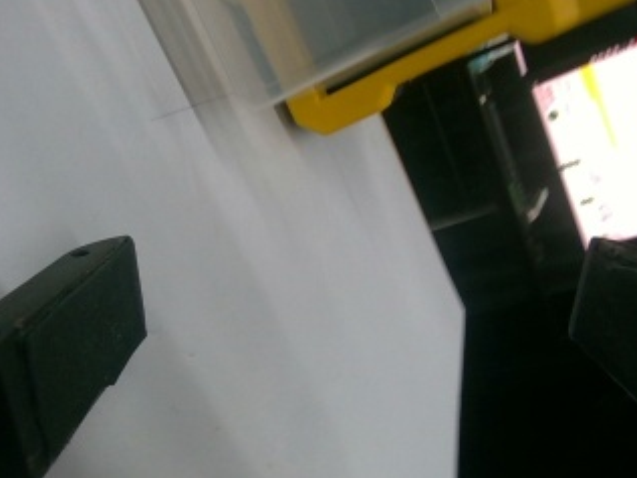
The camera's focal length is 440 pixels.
So how far away from us is the bright screen seen at (615, 140) in this picture? Measure in cm. Reply in plain English.
Answer: I'd say 147.1cm.
How much distance separates the camera from the surface at (412, 446)? Measure in cm. Reply in plain English.
Answer: The surface at (412, 446) sits about 25.3cm away.
Tell me: the surface at (25, 47) or the surface at (478, 184), which is nearer the camera? Reply in plain English.
Answer: The surface at (25, 47) sits closer.
Give me the depth of the surface at (504, 394). Measure in cm. Reply in plain English.
Answer: Around 111.1cm.
At what distance from the camera does the surface at (188, 434) appear? Measure in cm. Reply in plain English.
Answer: I'd say 12.1cm.
How much distance separates the camera from the surface at (85, 269)? Measure in cm. Reply in plain English.
Answer: Approximately 7.1cm.
